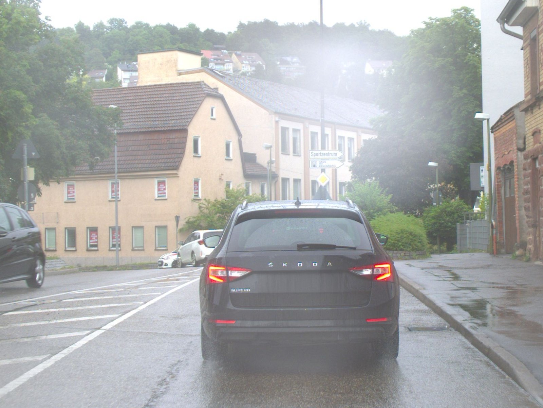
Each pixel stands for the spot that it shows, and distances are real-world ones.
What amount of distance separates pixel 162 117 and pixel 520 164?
4756 centimetres

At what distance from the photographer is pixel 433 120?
7687 centimetres

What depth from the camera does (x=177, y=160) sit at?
73273mm

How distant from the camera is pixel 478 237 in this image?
44644mm

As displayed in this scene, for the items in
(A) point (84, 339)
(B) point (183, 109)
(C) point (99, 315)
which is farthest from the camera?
(B) point (183, 109)

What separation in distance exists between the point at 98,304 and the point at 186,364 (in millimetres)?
7875

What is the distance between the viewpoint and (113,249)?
75761mm

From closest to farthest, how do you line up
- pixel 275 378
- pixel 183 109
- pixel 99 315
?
pixel 275 378, pixel 99 315, pixel 183 109

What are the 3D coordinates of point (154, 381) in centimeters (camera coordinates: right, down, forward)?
(-97, 146, 962)

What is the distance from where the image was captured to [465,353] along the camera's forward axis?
448 inches

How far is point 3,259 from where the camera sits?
754 inches

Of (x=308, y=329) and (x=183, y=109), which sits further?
(x=183, y=109)

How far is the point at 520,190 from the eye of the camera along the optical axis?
3106cm

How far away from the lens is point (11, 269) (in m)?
19.6

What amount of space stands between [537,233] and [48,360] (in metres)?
19.4

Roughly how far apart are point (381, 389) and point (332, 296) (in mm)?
827

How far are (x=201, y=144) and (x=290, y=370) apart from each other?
212 ft

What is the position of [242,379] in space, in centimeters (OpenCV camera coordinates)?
(-24, 140, 939)

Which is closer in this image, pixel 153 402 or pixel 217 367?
pixel 153 402

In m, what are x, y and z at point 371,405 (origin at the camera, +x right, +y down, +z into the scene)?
(0.78, 1.55, 9.02)

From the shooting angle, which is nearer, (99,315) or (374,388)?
(374,388)

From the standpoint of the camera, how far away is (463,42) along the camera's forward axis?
76951 mm

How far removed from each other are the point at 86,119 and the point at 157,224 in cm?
2600
